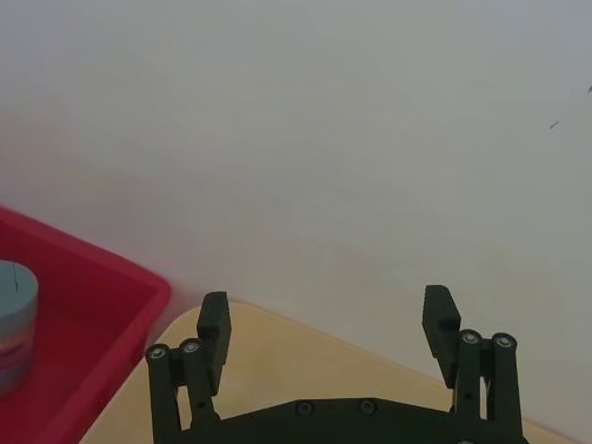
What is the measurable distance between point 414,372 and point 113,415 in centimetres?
19.7

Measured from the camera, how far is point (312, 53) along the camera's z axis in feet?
0.824

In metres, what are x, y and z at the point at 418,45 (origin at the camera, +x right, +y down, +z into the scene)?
(0.063, -0.091, 0.232)

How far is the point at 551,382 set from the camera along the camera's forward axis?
31.0cm

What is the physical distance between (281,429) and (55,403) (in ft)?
0.822

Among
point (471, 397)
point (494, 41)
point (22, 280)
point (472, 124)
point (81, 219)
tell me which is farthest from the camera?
point (81, 219)

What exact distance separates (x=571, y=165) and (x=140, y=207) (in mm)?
277

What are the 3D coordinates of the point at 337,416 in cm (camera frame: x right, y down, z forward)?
(1.0, 4.7, 11.4)

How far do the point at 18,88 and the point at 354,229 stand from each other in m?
0.245

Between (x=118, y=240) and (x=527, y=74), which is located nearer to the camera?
(x=527, y=74)

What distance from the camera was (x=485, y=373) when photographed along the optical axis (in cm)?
14.4

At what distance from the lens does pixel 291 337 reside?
0.331 metres

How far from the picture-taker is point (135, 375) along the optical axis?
262 mm

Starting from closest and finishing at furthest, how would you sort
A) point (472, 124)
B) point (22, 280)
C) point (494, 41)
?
point (494, 41)
point (472, 124)
point (22, 280)

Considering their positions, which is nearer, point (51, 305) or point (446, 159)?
point (446, 159)

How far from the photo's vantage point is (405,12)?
0.226 meters

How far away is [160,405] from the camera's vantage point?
132 millimetres

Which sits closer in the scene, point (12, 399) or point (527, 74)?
point (527, 74)

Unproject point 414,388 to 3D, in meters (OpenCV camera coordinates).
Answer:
(0.085, 0.119, 0.334)

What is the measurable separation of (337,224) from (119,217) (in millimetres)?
163

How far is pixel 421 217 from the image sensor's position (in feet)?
0.918

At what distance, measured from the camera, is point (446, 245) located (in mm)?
285

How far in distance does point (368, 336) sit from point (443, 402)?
0.071m
